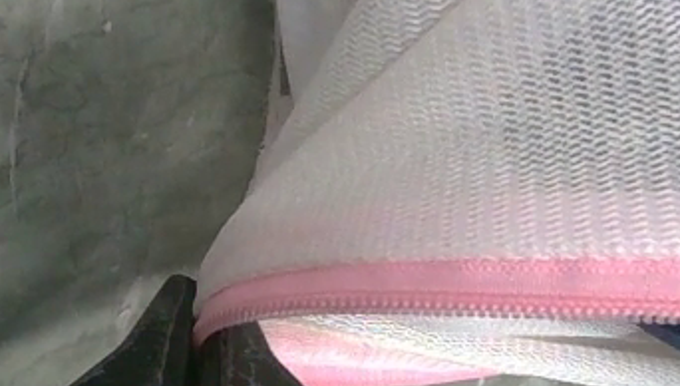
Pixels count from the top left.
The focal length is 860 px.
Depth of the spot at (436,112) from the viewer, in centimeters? 10.4 centimeters or so.
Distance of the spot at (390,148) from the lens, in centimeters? Looks like 10.7 centimeters.
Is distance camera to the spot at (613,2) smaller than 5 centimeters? Nope
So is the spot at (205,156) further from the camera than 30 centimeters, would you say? Nope
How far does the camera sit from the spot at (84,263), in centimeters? The depth is 15.3 centimeters.
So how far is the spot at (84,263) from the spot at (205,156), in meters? I'd say 0.030 meters.
